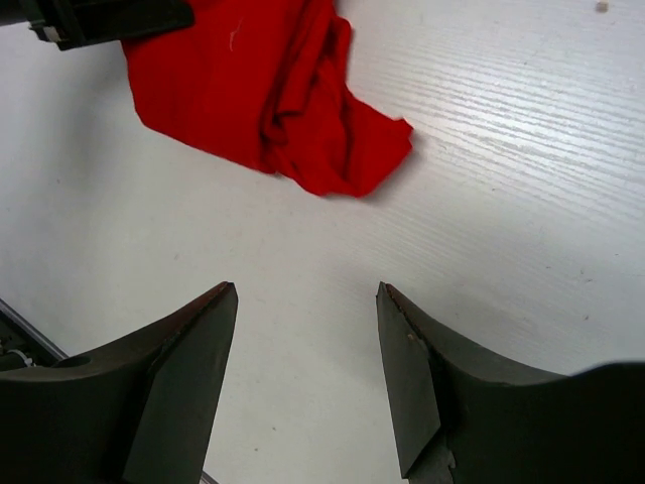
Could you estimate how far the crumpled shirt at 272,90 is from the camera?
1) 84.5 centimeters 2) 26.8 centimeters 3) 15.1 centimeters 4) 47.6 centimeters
2) 26.8 centimeters

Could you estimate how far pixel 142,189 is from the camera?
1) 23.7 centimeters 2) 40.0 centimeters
2) 40.0 centimeters

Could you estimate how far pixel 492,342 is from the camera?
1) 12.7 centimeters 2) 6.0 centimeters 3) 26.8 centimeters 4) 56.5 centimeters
3) 26.8 centimeters

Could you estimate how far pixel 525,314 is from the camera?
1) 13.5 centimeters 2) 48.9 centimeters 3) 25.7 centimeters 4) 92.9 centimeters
3) 25.7 centimeters

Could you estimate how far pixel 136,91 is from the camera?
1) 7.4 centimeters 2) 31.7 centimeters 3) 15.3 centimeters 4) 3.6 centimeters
2) 31.7 centimeters

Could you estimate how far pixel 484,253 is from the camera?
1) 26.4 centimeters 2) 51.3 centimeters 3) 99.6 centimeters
1) 26.4 centimeters

